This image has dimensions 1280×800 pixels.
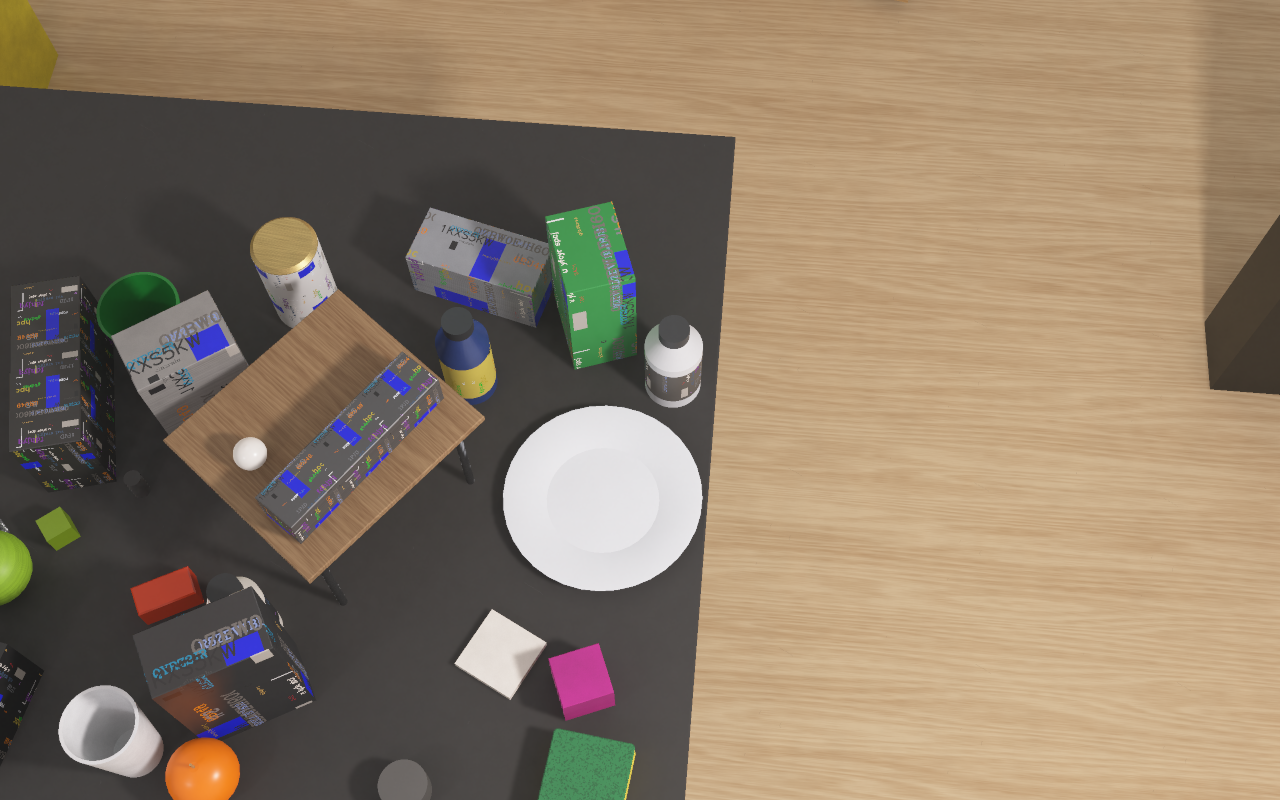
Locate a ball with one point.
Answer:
(250,453)

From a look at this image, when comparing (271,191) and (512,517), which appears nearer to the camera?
(512,517)

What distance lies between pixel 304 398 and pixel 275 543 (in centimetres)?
13.9

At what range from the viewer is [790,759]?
2.02m

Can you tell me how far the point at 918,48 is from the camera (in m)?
2.55

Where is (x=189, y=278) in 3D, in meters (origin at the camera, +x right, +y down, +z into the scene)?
(-0.476, -0.128, 1.562)

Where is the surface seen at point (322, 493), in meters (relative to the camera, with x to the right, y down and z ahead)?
(-0.270, 0.079, 1.255)

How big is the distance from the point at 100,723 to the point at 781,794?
0.99 metres

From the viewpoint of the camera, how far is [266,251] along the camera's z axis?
1433mm

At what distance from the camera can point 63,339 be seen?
1416mm

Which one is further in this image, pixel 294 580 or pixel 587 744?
pixel 294 580

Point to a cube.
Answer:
[582, 681]

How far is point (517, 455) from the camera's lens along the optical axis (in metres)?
1.46

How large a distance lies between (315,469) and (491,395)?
27.4 centimetres

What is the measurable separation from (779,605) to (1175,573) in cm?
57.5

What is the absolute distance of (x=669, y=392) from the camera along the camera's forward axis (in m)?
1.46

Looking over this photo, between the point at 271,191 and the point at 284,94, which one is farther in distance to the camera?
the point at 284,94

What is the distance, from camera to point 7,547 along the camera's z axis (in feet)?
4.50

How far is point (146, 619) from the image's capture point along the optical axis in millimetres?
1384
